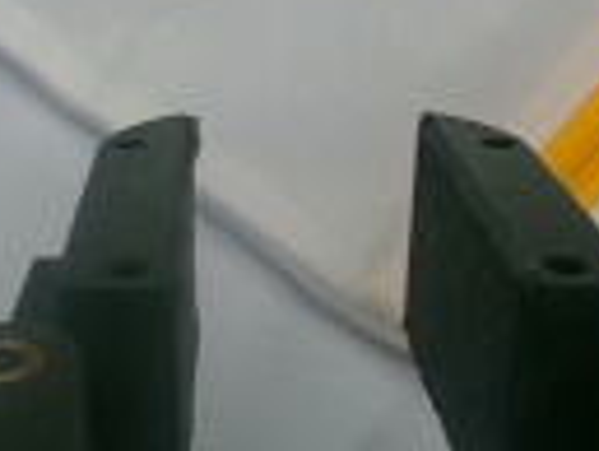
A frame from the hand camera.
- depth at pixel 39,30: 7.2 inches
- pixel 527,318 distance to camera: 3.2 inches
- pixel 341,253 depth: 6.2 inches
